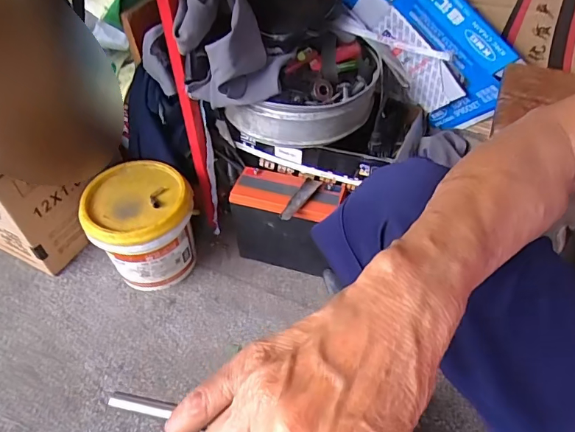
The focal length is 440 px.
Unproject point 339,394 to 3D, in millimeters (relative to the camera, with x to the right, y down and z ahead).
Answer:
(21, 73, 183)

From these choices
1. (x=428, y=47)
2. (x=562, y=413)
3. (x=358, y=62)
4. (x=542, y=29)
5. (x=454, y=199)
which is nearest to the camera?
(x=454, y=199)

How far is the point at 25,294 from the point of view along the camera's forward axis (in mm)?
829

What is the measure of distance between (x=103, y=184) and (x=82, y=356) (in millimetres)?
289

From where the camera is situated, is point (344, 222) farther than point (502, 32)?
No

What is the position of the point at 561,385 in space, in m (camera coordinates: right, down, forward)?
(0.198, 0.122, 0.320)

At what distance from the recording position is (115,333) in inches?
30.02

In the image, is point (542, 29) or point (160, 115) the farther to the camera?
point (160, 115)

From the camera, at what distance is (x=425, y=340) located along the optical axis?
202mm

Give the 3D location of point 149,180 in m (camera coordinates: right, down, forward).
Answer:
(-0.241, -0.061, 0.774)

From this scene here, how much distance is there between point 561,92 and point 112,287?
76.8cm

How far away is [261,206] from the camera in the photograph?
28.80 inches

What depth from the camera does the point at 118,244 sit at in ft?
2.266

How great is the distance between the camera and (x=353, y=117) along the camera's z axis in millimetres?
689

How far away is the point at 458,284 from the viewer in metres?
0.218

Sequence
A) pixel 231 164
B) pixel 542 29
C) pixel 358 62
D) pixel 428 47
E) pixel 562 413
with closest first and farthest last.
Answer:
pixel 562 413
pixel 542 29
pixel 428 47
pixel 358 62
pixel 231 164

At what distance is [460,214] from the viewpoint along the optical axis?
0.251m

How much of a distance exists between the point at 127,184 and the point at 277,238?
27.7 cm

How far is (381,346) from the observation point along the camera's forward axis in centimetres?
19.6

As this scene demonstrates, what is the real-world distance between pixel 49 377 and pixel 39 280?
216 millimetres

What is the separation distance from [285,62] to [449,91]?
264 mm

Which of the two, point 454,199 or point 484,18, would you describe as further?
point 484,18

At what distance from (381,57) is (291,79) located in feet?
0.543
